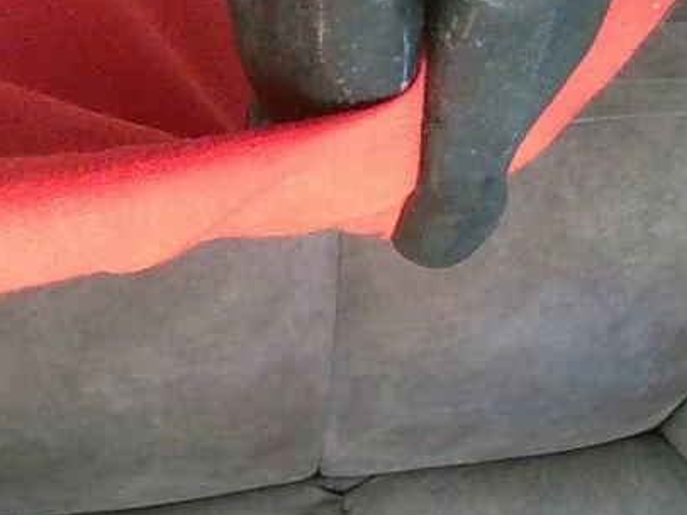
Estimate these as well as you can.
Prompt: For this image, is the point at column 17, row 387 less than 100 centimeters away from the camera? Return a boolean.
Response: true

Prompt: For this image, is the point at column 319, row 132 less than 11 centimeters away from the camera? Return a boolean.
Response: true

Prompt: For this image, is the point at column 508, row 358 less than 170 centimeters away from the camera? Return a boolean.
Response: true

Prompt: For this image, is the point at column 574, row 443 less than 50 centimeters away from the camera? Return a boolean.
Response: false

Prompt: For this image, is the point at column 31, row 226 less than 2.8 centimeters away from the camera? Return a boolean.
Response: false

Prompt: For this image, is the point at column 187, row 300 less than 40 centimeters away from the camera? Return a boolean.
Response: false

